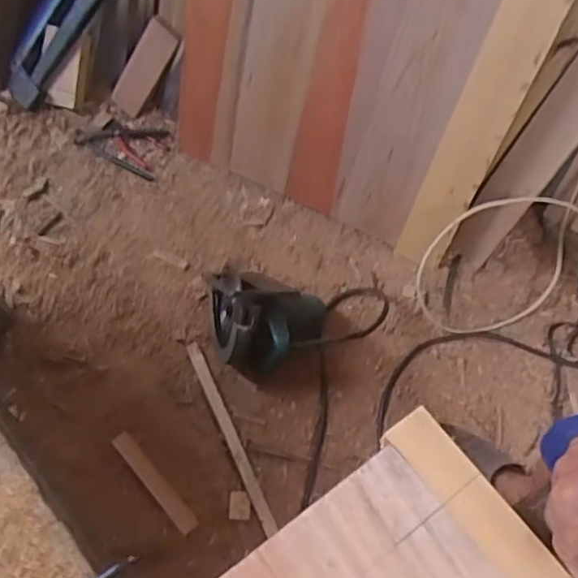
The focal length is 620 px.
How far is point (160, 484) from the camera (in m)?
1.101
